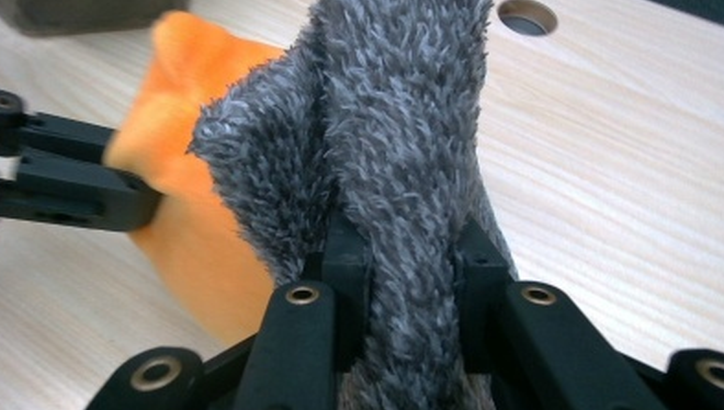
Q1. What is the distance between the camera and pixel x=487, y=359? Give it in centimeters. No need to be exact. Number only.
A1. 8

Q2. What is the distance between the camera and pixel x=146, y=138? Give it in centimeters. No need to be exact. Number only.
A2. 11

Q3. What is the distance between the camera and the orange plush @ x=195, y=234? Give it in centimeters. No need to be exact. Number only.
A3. 12

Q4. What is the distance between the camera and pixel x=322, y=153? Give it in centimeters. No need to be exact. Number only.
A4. 9

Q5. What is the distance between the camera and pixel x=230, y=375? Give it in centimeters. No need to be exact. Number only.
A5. 7

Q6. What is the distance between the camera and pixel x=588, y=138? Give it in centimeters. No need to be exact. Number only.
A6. 27

